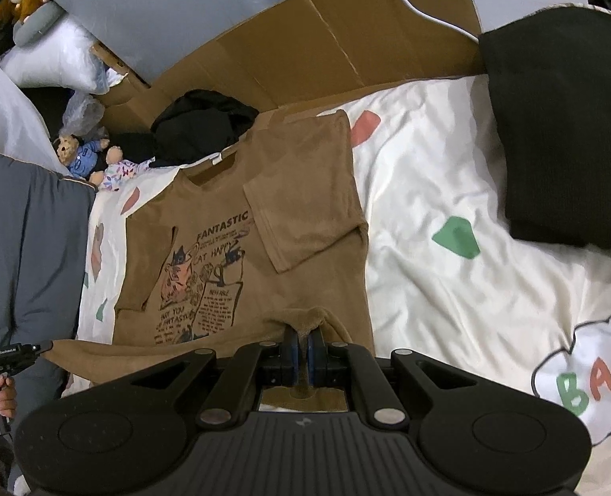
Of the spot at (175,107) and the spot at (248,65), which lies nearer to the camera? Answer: The spot at (248,65)
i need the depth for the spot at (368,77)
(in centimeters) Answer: 46.1 centimetres
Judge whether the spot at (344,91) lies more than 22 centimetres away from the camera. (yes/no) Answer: Yes
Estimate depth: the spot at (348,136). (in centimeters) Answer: 40.3 centimetres
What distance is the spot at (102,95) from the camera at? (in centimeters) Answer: 63.5 centimetres
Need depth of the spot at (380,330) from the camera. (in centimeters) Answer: 27.3 centimetres
